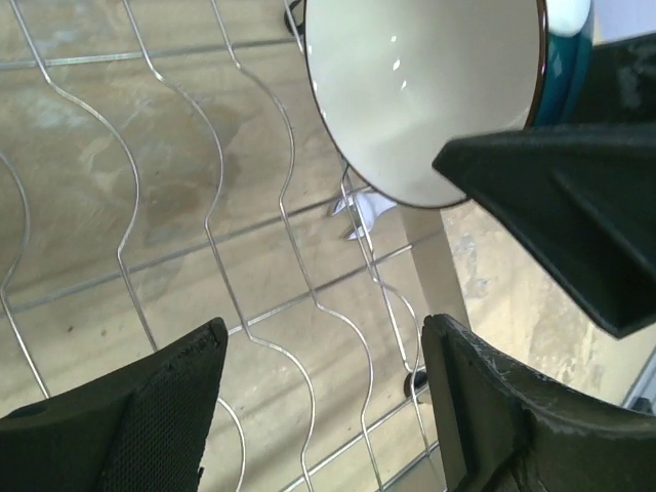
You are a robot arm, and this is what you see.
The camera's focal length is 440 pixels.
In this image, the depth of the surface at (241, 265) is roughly 0.253 m.
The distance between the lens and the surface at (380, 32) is 0.192 m.
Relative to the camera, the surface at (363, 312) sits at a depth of 0.297 m.
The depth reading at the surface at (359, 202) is 0.296 m.
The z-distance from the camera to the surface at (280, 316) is 0.265 m.
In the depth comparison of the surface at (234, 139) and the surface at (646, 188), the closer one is the surface at (646, 188).
